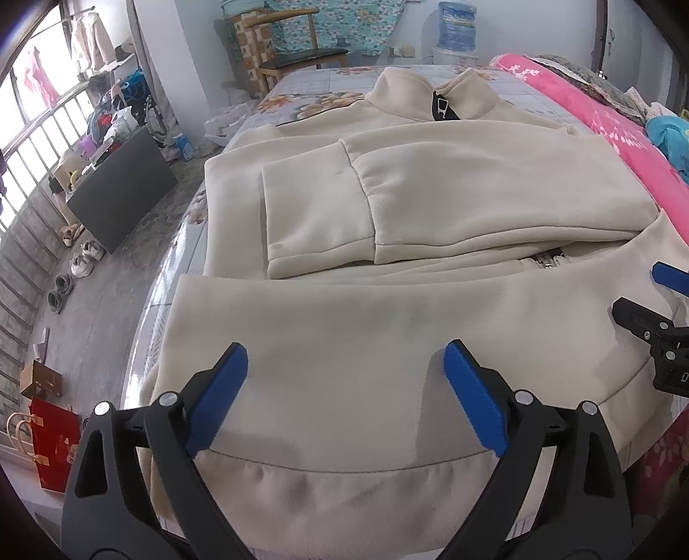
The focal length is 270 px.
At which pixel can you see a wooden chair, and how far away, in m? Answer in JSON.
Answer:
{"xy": [302, 56], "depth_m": 1.008}

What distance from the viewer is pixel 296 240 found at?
0.15m

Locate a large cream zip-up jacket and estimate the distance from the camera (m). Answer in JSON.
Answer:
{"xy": [409, 194], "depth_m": 0.155}

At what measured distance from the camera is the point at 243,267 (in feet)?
0.49

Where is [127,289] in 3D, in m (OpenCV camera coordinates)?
(-0.906, 0.059, 0.815)

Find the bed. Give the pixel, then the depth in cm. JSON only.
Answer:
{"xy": [302, 86], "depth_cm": 40.2}

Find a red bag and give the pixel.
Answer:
(52, 448)

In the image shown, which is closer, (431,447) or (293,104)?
(431,447)

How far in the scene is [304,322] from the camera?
11.7cm

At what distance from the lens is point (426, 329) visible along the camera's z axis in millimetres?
119

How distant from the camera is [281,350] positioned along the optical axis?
116mm

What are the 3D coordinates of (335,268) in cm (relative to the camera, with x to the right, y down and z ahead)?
(-0.6, -0.4, 14.8)

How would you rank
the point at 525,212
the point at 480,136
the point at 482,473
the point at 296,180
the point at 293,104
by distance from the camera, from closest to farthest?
the point at 482,473 < the point at 525,212 < the point at 296,180 < the point at 480,136 < the point at 293,104

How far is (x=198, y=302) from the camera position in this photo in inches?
4.98

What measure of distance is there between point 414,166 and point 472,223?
57 mm

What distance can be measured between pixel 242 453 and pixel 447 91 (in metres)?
0.39

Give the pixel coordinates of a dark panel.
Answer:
[125,190]

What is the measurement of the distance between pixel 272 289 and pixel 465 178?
6.12 inches

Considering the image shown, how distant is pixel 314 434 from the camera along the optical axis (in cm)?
9.9

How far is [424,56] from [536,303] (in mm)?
2069

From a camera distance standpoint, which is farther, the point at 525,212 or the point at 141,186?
the point at 141,186

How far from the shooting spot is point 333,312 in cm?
12.1
